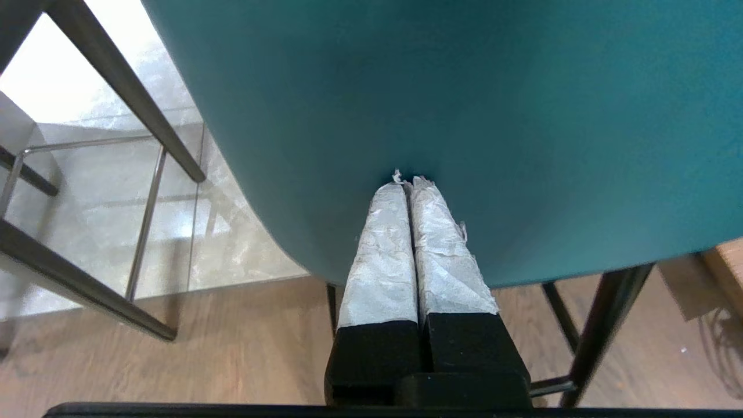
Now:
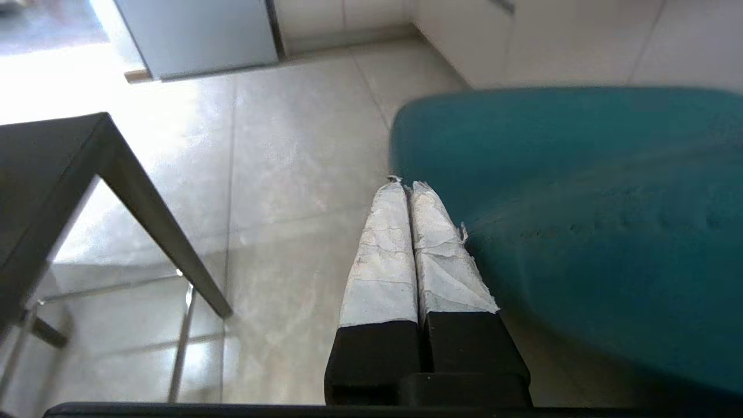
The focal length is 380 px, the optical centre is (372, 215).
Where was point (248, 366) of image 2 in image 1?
[217, 223]
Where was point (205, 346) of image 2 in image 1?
[180, 204]
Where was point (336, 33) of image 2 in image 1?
out of view
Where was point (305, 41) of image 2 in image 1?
out of view
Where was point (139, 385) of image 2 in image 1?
[121, 231]
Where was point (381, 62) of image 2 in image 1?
out of view
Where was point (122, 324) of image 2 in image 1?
[106, 181]
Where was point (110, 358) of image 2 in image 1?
[96, 208]
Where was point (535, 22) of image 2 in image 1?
out of view
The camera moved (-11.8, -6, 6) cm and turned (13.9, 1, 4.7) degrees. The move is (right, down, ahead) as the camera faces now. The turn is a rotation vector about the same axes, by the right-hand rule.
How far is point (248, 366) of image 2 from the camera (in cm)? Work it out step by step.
Match in image 1: (217, 223)
Lens distortion: small
Corrected for the turn = (217, 223) rotated by (-13.9, -1, -4.7) degrees = (208, 332)
Disparity in x = 208 - 248 = -40 px
Pixels from centre = 208 - 372 = -164 px
Depth = (focal length * move right - pixels from centre * move ahead) / disparity = (380 * (-11.8) - (-164) * 6) / (-40) = (-4484 - (-984)) / (-40) = -3500 / (-40) = 87.5 cm
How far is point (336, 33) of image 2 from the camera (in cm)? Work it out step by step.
Match in image 1: out of view, so can't triangulate
Depth by eye: about 202.6 cm
